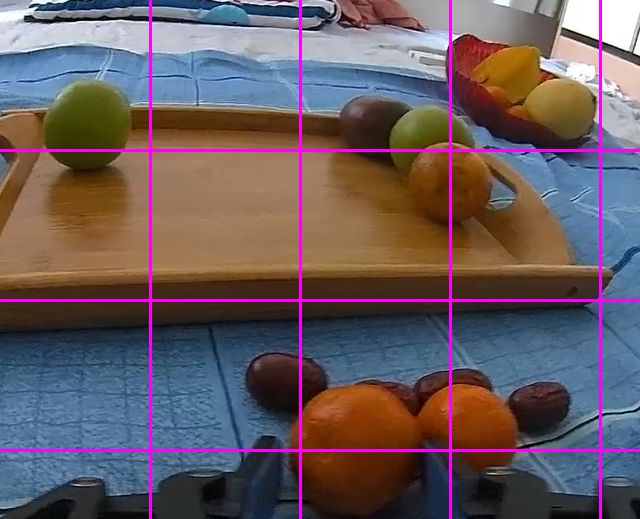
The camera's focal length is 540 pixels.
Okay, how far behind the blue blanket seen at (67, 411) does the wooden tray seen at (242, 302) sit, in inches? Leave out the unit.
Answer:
2.2
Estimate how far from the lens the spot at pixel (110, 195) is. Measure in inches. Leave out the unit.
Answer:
12.3
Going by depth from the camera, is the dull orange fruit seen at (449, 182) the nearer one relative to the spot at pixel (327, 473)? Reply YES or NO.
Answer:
NO
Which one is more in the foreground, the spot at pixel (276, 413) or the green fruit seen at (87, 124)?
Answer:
spot at pixel (276, 413)
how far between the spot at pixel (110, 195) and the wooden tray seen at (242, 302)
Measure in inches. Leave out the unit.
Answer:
5.4
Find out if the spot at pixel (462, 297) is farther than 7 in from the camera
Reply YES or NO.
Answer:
YES
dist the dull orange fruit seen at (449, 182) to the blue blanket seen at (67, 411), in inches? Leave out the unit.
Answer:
9.7
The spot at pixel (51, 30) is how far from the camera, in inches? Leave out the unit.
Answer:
36.8
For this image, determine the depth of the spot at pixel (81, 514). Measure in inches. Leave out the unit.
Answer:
3.1
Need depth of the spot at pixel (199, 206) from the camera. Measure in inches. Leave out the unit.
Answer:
12.4
